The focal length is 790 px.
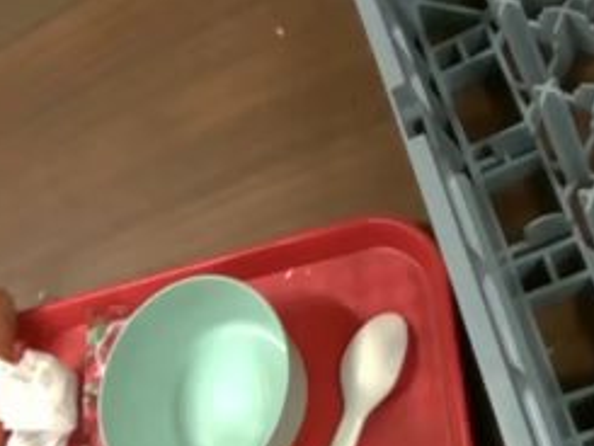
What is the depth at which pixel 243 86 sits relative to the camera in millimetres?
543

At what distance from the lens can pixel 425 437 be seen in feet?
1.263

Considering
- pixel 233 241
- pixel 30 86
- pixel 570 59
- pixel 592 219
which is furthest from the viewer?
pixel 30 86

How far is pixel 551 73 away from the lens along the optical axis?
41.6cm

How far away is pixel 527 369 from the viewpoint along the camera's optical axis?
11.63 inches

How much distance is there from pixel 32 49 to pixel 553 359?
20.03 inches

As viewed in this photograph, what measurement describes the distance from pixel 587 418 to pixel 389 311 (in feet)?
0.390

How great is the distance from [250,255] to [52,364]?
142 millimetres

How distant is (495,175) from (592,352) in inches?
4.04

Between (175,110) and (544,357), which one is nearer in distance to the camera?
(544,357)

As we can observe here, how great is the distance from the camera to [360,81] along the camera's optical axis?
49.8 centimetres

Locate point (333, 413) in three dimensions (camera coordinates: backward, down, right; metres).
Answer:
(-0.414, 0.102, 0.020)

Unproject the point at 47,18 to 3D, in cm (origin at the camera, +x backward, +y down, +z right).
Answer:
(-68.0, -17.1, -20.9)

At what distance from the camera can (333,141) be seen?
48.9 centimetres

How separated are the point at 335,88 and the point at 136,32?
19.7 centimetres

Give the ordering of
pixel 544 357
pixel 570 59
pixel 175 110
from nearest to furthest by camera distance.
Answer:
pixel 544 357 < pixel 570 59 < pixel 175 110

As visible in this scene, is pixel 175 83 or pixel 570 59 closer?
pixel 570 59

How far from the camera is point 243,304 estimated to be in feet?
1.429

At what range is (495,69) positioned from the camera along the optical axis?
44.5 centimetres

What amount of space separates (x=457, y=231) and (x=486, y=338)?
46 millimetres

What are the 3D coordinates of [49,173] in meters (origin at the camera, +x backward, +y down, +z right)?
(-0.605, -0.037, -0.187)

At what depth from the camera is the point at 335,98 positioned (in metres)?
0.502
